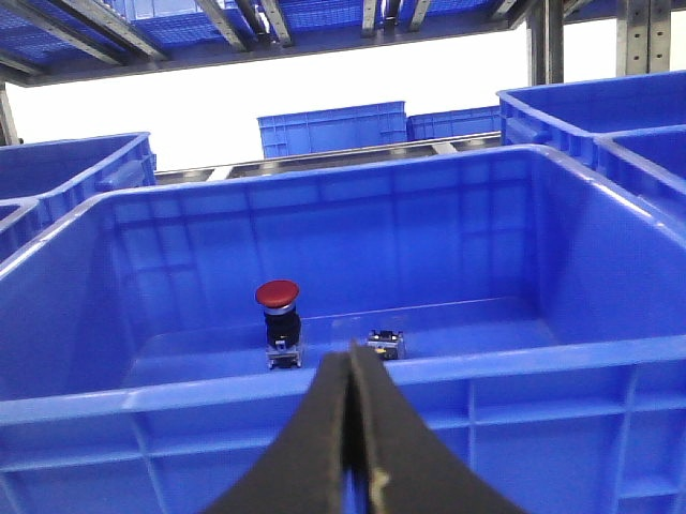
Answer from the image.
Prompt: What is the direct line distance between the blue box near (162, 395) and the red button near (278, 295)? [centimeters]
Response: 24.8cm

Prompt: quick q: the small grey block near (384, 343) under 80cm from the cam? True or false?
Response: true

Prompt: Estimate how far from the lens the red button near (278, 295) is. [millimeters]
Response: 462mm

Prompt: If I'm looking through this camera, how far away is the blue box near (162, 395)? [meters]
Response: 0.216m

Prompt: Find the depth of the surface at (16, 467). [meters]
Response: 0.221m

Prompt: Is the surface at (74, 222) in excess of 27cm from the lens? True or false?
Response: true

